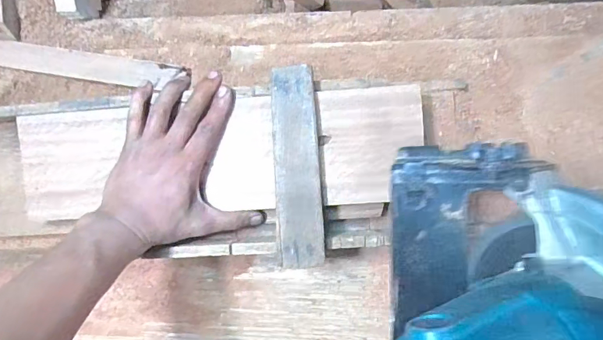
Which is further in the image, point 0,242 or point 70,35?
point 70,35

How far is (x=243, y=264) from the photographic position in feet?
1.73

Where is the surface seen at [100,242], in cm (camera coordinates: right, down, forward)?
(-16.8, 6.1, 36.3)

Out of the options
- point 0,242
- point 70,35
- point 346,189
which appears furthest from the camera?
point 70,35

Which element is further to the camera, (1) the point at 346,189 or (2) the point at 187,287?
(2) the point at 187,287

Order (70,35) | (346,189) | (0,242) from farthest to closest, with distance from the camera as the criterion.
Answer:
(70,35)
(0,242)
(346,189)

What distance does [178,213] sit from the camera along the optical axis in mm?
409

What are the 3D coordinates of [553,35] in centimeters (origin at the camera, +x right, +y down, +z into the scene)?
(28.7, -15.3, 49.9)

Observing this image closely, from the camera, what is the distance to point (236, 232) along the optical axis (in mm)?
471

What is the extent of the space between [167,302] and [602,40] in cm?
59.6

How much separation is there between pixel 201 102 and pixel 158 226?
0.12m

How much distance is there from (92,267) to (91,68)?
30.5cm

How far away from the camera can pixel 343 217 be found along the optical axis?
0.46 meters

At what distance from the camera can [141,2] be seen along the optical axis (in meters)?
0.62

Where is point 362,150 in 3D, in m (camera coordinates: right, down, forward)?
(0.060, -0.019, 0.427)

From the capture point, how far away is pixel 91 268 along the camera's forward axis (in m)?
0.35

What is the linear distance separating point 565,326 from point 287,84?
0.29m

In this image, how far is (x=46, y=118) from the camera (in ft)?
1.49

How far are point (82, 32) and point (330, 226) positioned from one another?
0.40 m

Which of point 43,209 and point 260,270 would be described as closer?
point 43,209

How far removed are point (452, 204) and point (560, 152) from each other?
19.4cm

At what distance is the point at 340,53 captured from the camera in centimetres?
52.4

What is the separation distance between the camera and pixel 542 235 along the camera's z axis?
335 millimetres
